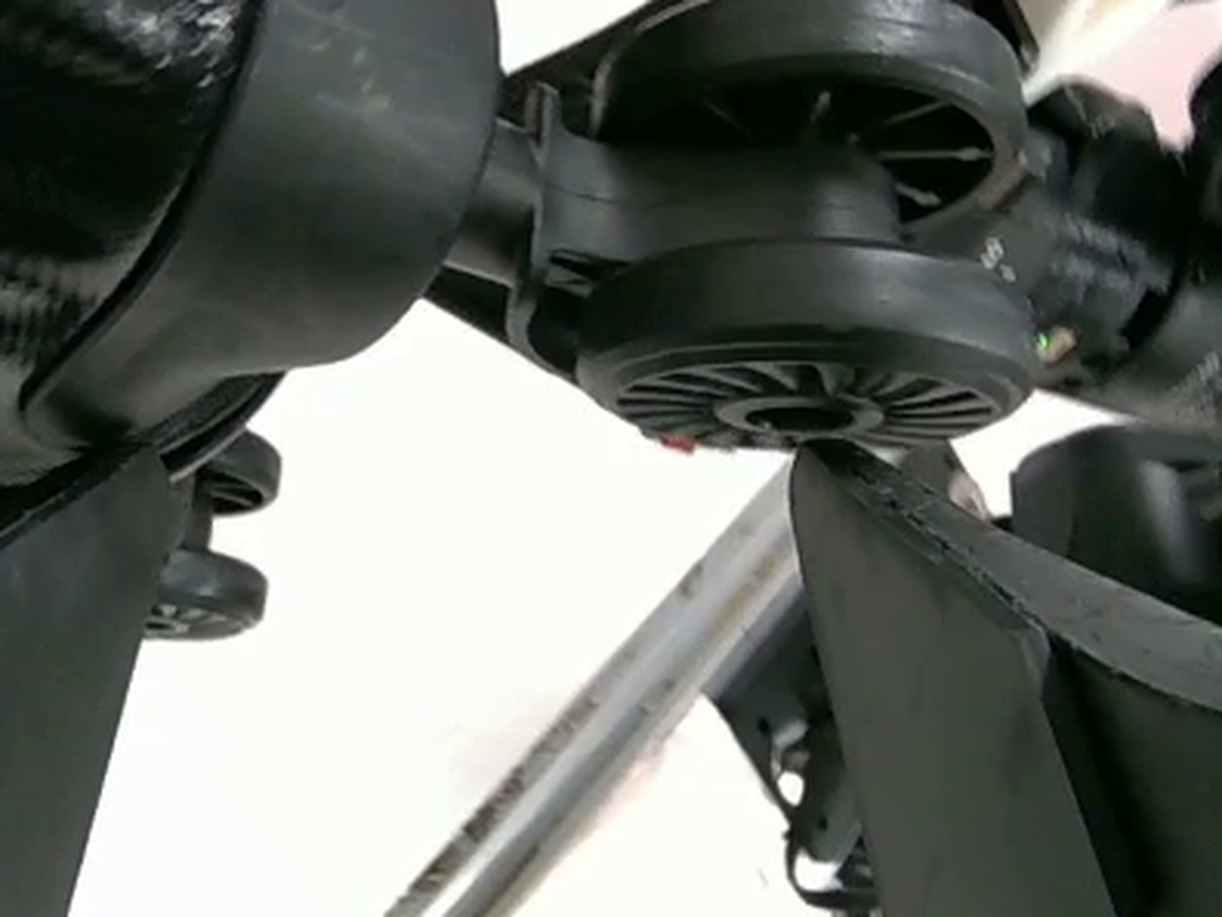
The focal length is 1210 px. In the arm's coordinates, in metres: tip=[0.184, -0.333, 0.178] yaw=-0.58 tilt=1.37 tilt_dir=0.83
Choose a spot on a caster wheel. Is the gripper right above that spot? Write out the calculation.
Caster wheel: at (800, 344)
Going straight down, the gripper lands at: (11, 654)
Offset right in the picture ~ 0.010 m
Offset up in the picture ~ 0.003 m
Picture right, in the arm's axes = (cos(yaw), sin(yaw)) = (cos(-0.58), sin(-0.58)) = (0.836, -0.548)
Picture up, in the arm's axes = (-sin(yaw), cos(yaw)) = (0.548, 0.836)
Move = offset right * picture right + offset up * picture up = 0.010 * (0.836, -0.548) + 0.003 * (0.548, 0.836) = (0.010, -0.003) m
New position = tip + move = (0.184, -0.333) + (0.010, -0.003) = (0.194, -0.336) m
Distance to move = sqrt(0.010**2 + (-0.003)**2) = 0.010 m
Lined up (within 0.02 m)? 0.010 < 0.02, so yes
